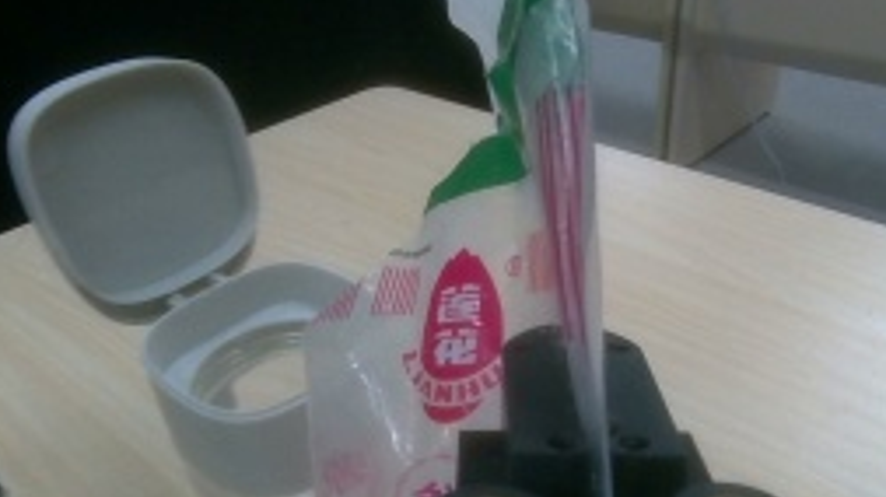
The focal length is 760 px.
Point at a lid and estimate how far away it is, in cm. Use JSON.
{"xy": [131, 162], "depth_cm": 24.7}
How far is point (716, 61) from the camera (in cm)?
180.7
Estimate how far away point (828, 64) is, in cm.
154.6
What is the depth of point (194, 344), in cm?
26.4
